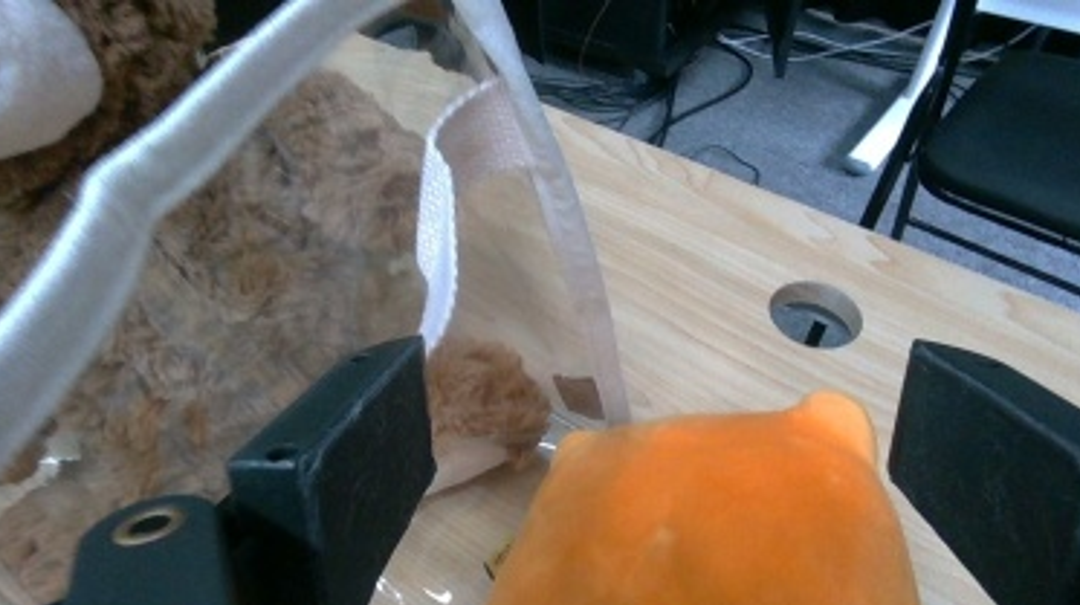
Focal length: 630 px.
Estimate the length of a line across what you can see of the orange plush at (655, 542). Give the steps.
Actual size ≈ 10.9 cm
Edge pixels: (513, 542), (904, 542)
Apparent size = 904 − 513 = 391 px
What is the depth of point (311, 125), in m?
0.22
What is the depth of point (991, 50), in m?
1.61
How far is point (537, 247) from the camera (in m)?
0.38
